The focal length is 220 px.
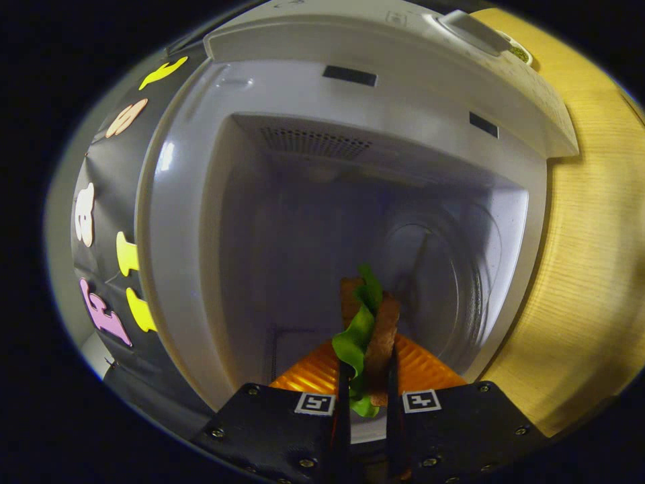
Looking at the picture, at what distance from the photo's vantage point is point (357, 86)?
0.210 feet

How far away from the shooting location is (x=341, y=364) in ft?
0.312

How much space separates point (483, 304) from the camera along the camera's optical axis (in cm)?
12.2

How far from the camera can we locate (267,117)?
70 mm

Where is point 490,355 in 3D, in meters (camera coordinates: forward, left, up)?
(0.118, -0.139, -0.115)

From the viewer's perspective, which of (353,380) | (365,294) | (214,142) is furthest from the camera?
(365,294)

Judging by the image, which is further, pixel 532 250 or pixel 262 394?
pixel 532 250

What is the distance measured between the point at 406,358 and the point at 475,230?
0.392ft

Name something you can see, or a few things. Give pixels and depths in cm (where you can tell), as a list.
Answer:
- glass turntable [443,281]
- food [366,322]: 11.3 cm
- microwave oven [349,87]: 6.4 cm

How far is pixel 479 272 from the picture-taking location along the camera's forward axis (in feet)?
0.426

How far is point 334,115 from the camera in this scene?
0.070m

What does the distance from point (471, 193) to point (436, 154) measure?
0.081 metres

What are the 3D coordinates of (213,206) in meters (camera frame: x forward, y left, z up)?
(0.079, 0.046, 0.016)

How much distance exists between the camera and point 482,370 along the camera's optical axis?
0.123m

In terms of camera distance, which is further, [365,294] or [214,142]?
[365,294]

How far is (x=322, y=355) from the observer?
0.344 ft

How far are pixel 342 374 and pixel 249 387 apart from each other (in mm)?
46

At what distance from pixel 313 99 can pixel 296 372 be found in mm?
137
